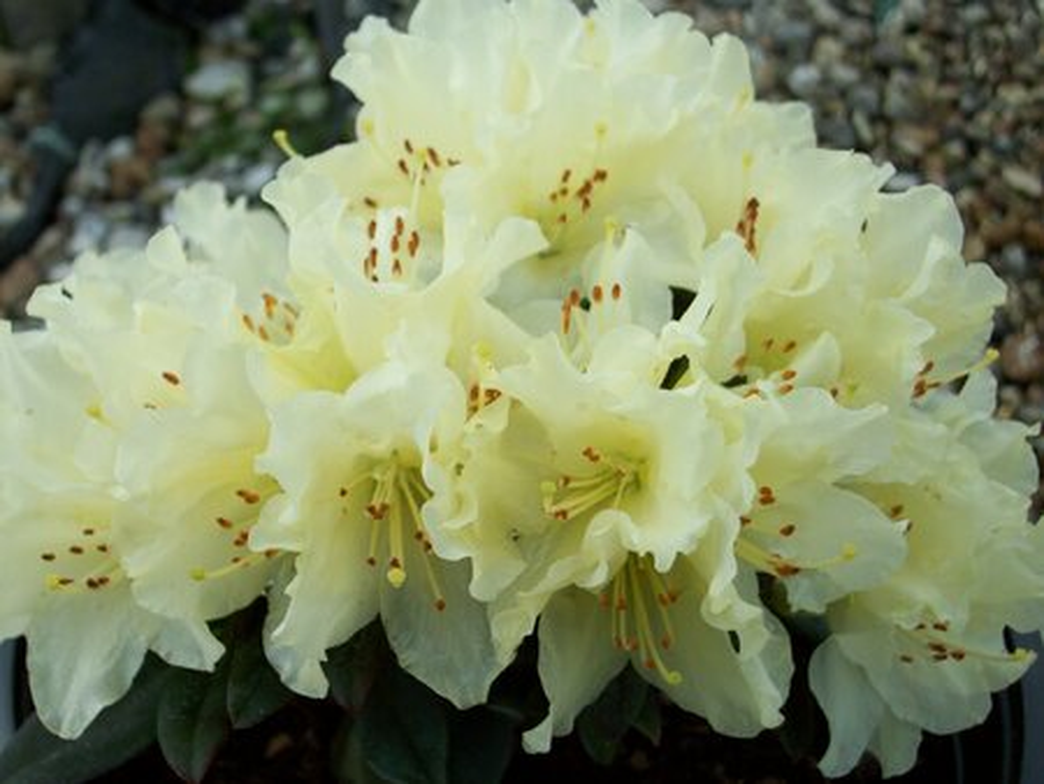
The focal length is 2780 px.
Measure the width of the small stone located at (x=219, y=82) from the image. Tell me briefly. It measures about 16 millimetres.
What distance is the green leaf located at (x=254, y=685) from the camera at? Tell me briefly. Close to 510 millimetres.
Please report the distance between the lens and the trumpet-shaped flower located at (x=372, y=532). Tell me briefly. The depth is 489 millimetres.
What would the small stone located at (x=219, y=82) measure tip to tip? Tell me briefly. Best guess, 26 millimetres.
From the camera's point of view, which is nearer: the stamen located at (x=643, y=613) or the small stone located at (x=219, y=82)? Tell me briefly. Looks like the stamen.
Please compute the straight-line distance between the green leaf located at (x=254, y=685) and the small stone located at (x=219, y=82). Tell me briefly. About 639 millimetres.
